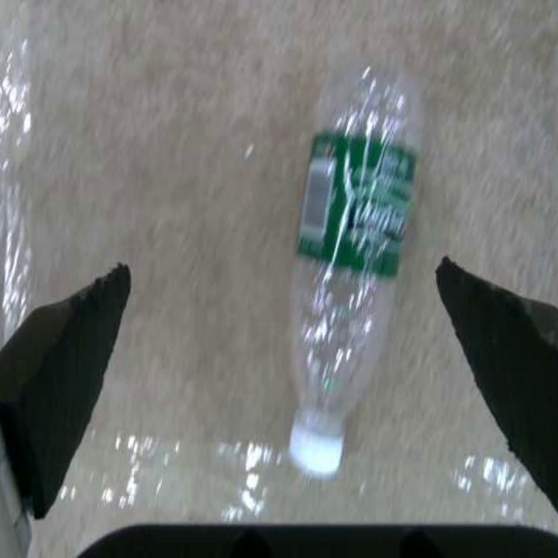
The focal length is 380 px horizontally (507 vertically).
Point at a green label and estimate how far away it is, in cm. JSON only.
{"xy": [359, 177], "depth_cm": 19.6}
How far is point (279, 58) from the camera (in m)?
0.270
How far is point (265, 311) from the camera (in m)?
0.272
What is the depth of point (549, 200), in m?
0.223
